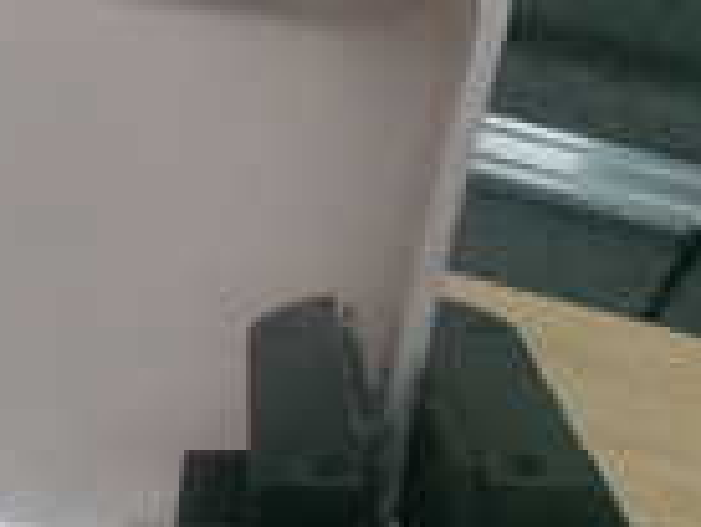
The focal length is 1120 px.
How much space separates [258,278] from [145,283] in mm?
17

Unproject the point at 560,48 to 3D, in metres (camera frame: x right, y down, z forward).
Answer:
(0.235, -0.242, 1.294)

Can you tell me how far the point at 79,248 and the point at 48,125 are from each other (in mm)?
20

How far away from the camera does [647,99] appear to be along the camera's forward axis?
1.264 metres

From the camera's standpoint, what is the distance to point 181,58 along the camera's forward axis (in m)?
0.169

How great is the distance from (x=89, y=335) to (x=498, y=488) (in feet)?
0.316

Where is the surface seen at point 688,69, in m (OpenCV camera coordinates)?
(0.378, -0.217, 1.295)

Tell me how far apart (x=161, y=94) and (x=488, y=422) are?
9.7cm

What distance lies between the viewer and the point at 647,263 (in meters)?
1.155

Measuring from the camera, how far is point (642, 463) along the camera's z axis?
1.016 ft

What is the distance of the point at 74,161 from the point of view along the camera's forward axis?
0.167 m

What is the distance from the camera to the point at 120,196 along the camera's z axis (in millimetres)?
166

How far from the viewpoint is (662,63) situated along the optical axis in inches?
50.99

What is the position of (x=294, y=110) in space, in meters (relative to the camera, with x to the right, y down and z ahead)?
(-0.009, -0.023, 0.168)

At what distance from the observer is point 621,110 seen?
125.1 cm

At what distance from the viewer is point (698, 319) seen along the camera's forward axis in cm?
111.7
